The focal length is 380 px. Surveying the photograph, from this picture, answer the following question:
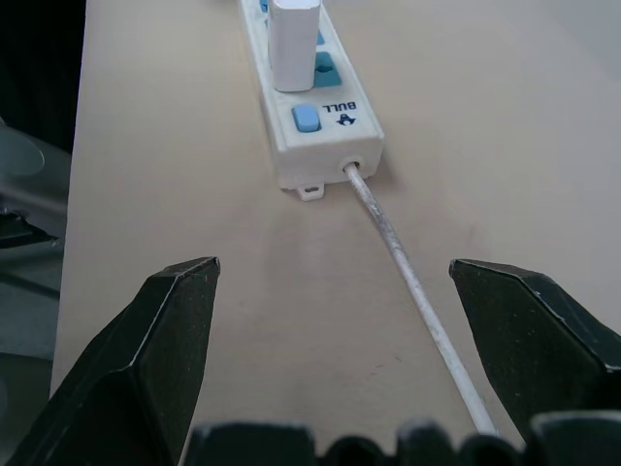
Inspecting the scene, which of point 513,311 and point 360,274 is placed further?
point 360,274

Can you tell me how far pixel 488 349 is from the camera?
0.280 ft

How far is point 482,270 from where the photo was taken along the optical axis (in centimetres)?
8.7

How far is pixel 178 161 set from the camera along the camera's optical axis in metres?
0.224

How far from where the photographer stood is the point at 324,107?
0.204m

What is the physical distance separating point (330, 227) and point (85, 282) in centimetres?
12.4

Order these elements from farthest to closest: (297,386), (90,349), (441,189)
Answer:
(441,189) > (297,386) > (90,349)

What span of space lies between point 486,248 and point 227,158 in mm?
156

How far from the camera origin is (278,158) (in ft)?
0.634

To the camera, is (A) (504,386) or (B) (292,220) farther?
(B) (292,220)

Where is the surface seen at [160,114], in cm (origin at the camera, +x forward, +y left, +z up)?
(24.5, 9.3, 7.6)

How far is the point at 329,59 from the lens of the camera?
0.742 feet

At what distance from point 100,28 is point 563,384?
1.170ft

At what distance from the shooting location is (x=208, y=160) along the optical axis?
22.6 cm

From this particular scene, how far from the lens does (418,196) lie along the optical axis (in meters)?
0.223

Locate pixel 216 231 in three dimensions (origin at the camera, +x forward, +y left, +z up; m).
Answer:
(0.200, 0.046, 0.001)

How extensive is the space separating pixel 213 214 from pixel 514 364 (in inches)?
6.41

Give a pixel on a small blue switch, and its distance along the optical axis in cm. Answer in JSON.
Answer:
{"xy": [306, 117], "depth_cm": 19.5}
